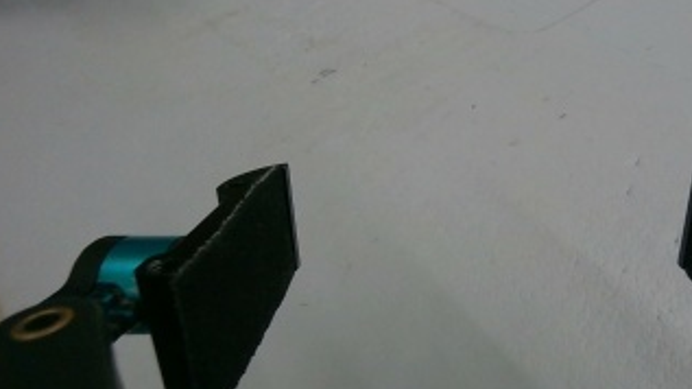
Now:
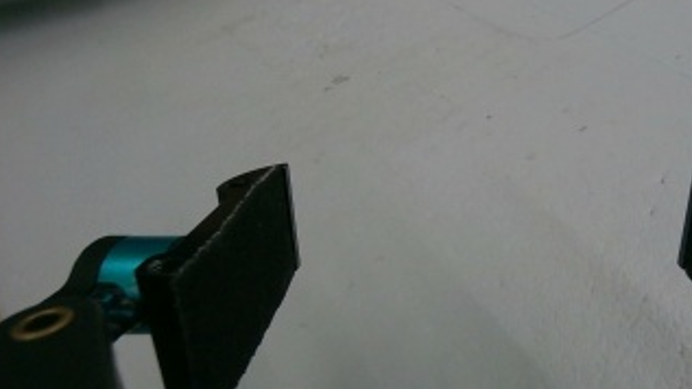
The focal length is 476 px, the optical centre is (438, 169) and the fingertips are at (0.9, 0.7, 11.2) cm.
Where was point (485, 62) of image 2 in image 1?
[467, 54]
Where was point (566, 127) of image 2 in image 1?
[546, 115]
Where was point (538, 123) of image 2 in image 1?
[519, 111]
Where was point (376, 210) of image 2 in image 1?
[368, 198]
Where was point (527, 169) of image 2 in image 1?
[511, 154]
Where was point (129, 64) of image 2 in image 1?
[114, 59]
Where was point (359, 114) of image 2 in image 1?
[347, 106]
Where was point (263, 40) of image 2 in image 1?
[248, 34]
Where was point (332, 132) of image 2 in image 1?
[321, 123]
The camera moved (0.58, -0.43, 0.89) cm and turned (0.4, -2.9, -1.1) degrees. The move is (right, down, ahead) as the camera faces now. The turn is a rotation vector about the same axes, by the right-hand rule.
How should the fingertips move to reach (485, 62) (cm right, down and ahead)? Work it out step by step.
In image 1: (467, 54)
Lens distortion: small
With the camera's turn undone = (467, 54) rotated by (-0.4, 2.9, 1.1) degrees = (493, 58)
Shift in x = 493 - 485 = 8 px, too small to triangulate
Estimated depth ≈ 26.1 cm
Right of the camera = (x - centre x) × depth / focal length = (485 - 438) × 26.1 / 476 = 2.6 cm
Down from the camera = (y - centre y) × depth / focal length = (62 - 169) × 26.1 / 476 = -5.9 cm
From the fingertips = (right, down, depth) - fingertips = (2.6, -5.9, 26.1) - (0.9, 0.7, 11.2) = (1.7, -6.6, 14.9) cm
Would the fingertips close on that exact spot? no
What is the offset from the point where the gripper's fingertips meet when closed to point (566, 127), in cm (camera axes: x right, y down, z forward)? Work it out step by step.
In image 1: (546, 115)
Lens distortion: small
With the camera's turn undone = (546, 115) rotated by (-0.4, 2.9, 1.1) degrees = (573, 120)
Shift in x = 573 - 566 = 7 px, too small to triangulate
Estimated depth ≈ 22.3 cm
Right of the camera = (x - centre x) × depth / focal length = (566 - 438) × 22.3 / 476 = 6.0 cm
Down from the camera = (y - centre y) × depth / focal length = (127 - 169) × 22.3 / 476 = -2.0 cm
From the fingertips = (right, down, depth) - fingertips = (6.0, -2.0, 22.3) - (0.9, 0.7, 11.2) = (5.1, -2.7, 11.1) cm
Would the fingertips close on that exact spot? no
